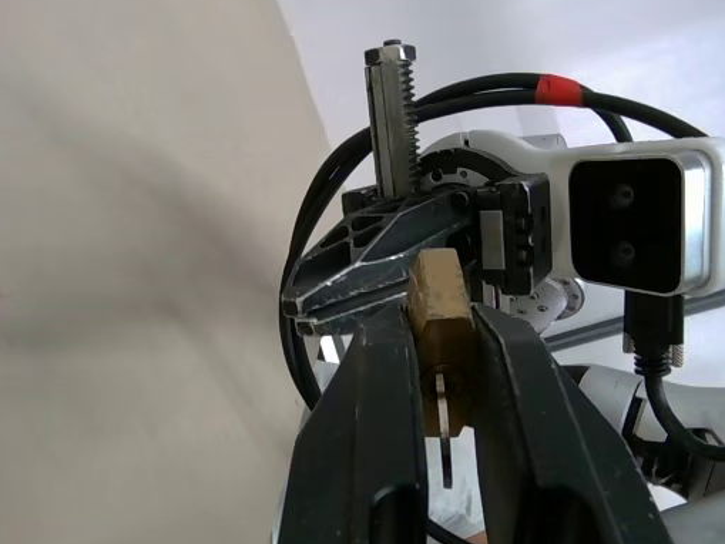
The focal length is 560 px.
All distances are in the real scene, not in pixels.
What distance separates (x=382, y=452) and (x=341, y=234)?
91 mm

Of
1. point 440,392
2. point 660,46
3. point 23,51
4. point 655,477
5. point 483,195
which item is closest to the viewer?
point 440,392

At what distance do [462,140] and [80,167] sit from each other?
158mm

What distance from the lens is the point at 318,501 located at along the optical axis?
5.9 cm

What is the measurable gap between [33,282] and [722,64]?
90.3cm

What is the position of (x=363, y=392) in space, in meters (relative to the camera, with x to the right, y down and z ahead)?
(0.000, 0.015, 0.071)

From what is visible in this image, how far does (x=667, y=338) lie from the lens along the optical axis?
16.8 cm

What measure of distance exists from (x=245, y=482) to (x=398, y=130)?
0.20m

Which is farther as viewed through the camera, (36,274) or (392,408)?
(36,274)

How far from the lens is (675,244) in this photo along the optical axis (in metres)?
0.14

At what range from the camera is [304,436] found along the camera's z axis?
0.221 ft

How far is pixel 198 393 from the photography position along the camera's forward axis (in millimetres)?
271

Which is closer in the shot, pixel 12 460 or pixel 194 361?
pixel 12 460

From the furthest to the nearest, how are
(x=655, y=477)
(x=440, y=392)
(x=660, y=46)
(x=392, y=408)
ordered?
(x=660, y=46)
(x=655, y=477)
(x=440, y=392)
(x=392, y=408)

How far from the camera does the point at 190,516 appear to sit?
0.23 meters

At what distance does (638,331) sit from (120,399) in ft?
0.62

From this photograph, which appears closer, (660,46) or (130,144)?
(130,144)

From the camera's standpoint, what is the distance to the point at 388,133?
0.550ft

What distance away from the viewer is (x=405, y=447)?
6.3 centimetres

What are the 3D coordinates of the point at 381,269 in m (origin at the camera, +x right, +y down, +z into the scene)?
(0.005, 0.000, 0.135)

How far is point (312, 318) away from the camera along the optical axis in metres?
0.13

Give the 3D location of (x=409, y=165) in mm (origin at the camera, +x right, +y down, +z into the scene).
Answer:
(14, -32, 172)
